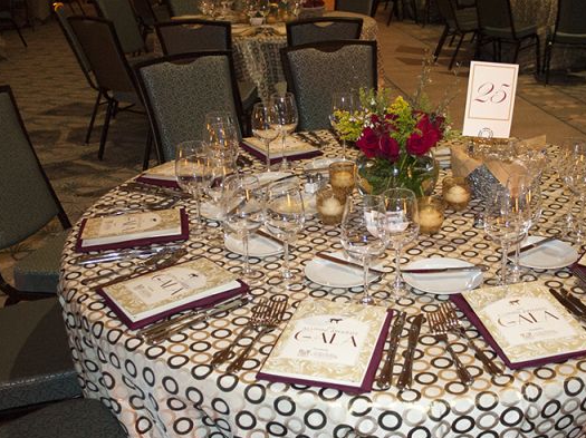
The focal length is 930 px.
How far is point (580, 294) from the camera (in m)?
1.520
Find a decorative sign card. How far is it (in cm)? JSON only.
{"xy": [171, 291], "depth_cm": 151.7}
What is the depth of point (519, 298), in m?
1.474
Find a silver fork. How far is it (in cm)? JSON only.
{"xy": [262, 329], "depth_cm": 144.5}
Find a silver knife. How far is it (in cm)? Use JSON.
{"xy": [391, 350], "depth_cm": 137.9}
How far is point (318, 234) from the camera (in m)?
1.738
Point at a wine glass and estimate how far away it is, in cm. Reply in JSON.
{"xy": [285, 217], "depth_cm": 154.0}
